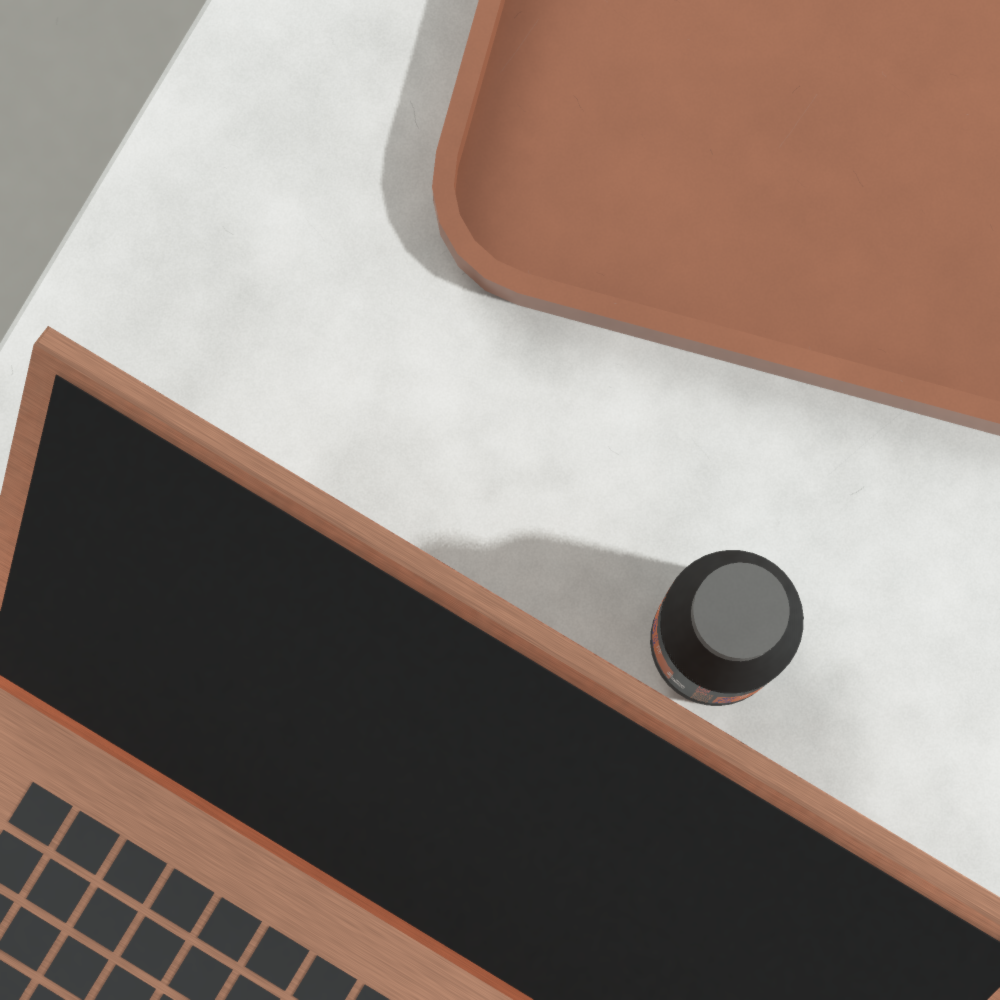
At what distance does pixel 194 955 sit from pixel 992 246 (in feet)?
1.22

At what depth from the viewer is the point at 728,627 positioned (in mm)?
1060

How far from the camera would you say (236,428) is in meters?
1.19

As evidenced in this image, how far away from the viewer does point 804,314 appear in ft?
3.92

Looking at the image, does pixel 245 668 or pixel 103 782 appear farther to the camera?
pixel 103 782

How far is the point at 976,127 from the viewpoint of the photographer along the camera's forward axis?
3.940 ft

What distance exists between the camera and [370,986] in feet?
3.79

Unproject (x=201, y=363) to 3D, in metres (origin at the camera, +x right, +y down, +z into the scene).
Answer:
(-0.105, -0.048, 1.194)

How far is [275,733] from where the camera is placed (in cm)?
109.5

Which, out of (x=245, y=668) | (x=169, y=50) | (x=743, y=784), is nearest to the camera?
(x=743, y=784)

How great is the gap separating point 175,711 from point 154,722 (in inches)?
0.64

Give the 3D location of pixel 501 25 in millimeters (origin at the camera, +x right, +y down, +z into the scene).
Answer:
(1, -168, 1205)

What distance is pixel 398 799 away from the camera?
1089mm

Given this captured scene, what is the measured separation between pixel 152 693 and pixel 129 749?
4.6 centimetres

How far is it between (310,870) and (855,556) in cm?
21.8

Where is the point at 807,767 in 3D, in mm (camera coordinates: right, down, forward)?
(107, 93, 1178)

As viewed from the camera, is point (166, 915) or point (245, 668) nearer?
point (245, 668)

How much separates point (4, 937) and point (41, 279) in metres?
0.23

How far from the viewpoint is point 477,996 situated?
3.794 ft

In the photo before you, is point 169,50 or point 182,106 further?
point 169,50

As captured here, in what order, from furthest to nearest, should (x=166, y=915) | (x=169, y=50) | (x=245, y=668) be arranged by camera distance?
(x=169, y=50), (x=166, y=915), (x=245, y=668)

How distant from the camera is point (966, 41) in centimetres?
120.5

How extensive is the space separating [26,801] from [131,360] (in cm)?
15.9
